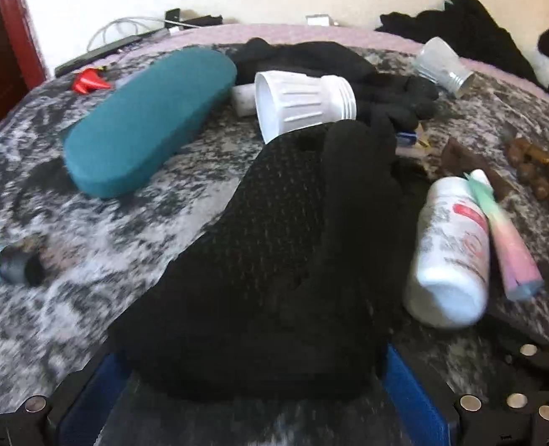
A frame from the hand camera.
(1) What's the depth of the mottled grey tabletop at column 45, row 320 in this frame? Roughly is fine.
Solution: 4 inches.
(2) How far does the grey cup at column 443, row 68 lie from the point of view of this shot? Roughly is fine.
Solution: 9 inches.
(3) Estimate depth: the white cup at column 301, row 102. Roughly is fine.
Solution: 6 inches.
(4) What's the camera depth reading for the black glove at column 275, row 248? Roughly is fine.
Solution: 4 inches.
